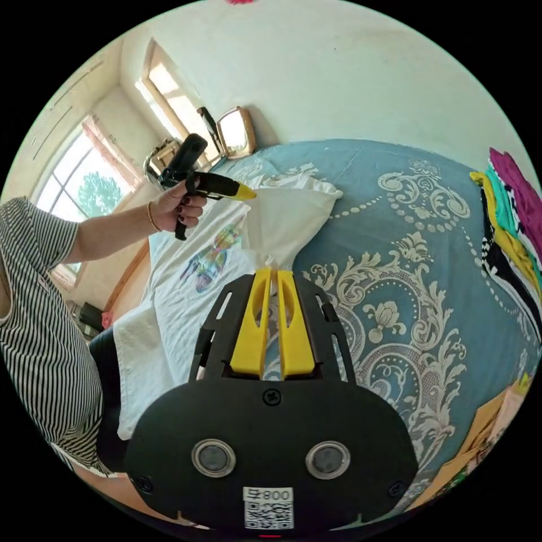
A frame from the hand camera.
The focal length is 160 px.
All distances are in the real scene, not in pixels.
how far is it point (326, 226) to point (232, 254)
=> Straight line: 230 millimetres.
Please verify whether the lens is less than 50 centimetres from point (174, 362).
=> Yes
